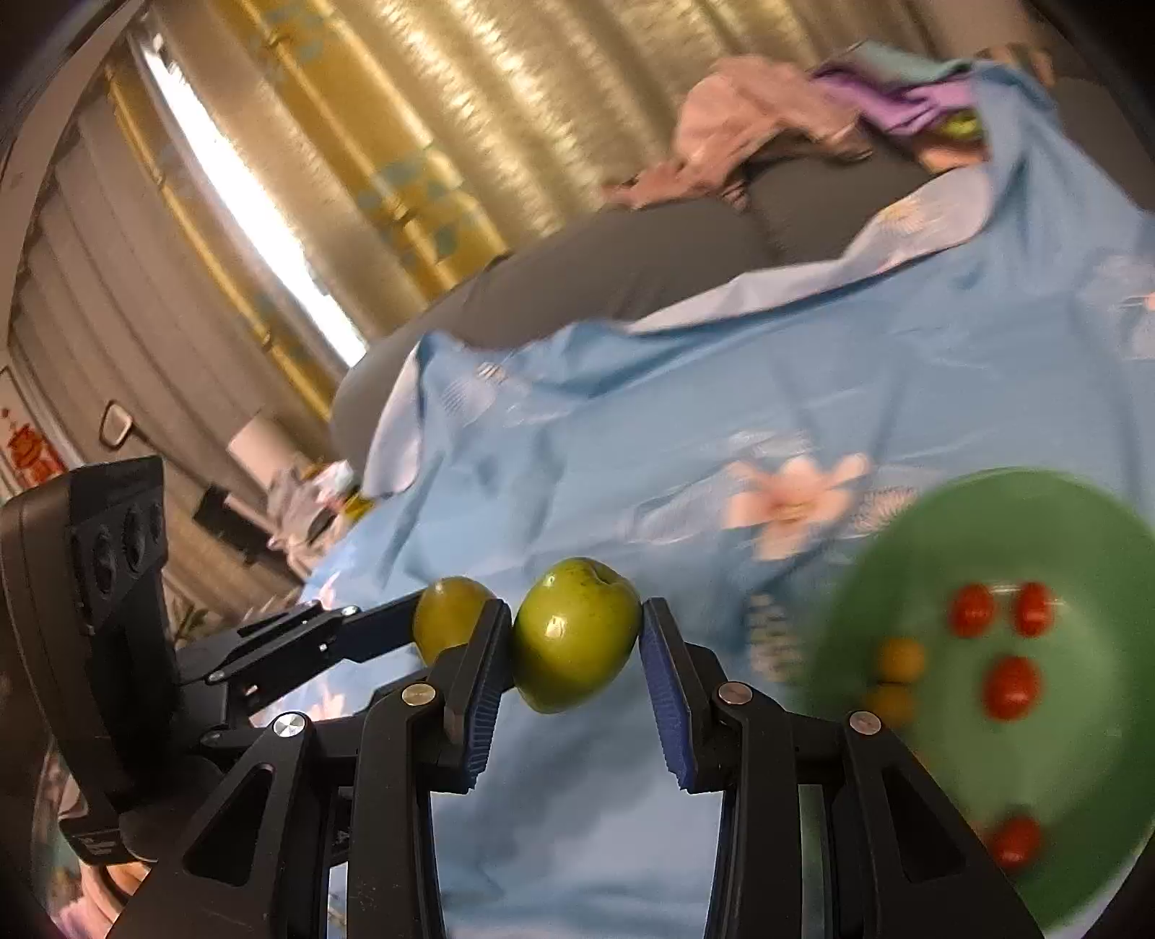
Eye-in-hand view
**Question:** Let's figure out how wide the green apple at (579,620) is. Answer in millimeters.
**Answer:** I'd estimate 31 millimetres.

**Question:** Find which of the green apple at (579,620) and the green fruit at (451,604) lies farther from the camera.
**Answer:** That's the green fruit.

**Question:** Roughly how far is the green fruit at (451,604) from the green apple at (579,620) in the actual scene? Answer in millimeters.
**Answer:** Just about 63 millimetres.

